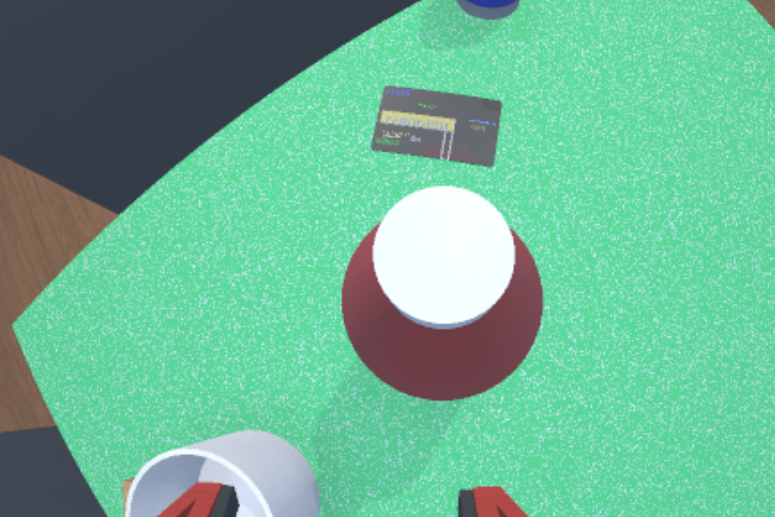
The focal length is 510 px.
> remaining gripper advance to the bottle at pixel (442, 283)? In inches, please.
1.3
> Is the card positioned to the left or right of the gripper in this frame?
right
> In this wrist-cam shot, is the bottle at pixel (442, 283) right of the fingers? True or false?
True
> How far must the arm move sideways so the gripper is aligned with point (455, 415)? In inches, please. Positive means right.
+1.7
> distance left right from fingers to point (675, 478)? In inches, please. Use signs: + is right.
+7.8
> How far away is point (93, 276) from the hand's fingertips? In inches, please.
14.1
